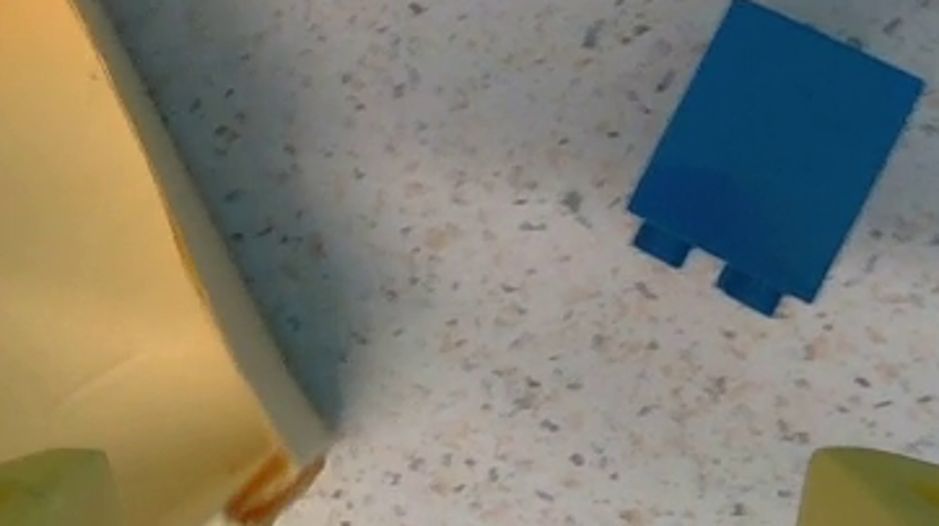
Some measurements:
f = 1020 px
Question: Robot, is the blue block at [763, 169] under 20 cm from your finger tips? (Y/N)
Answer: Y

